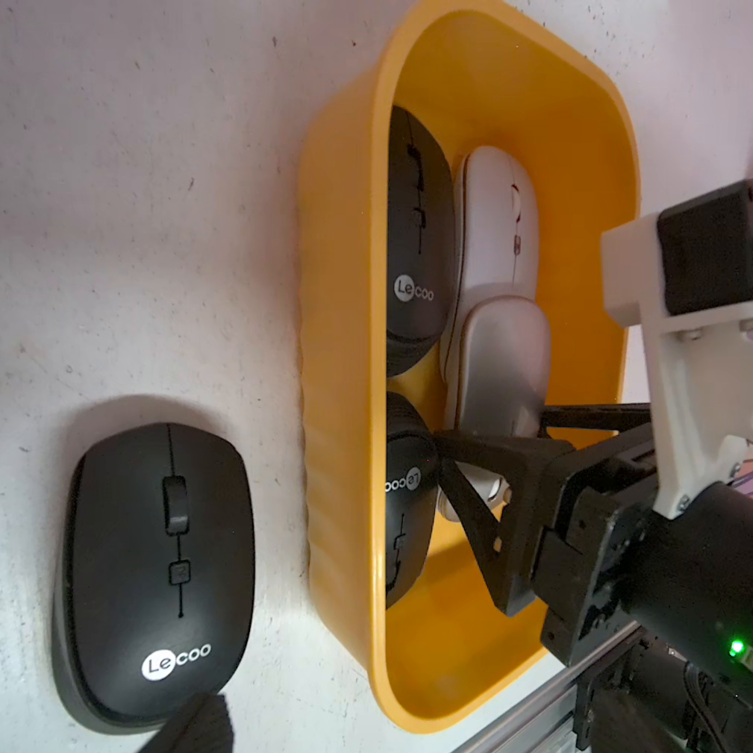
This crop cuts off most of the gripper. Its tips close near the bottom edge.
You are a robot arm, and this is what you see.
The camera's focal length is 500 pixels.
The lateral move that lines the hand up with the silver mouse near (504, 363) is 47 mm right.
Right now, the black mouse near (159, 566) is 95 mm from the gripper tips.
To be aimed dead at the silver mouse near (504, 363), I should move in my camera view up.
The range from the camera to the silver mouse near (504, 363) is 241 mm.
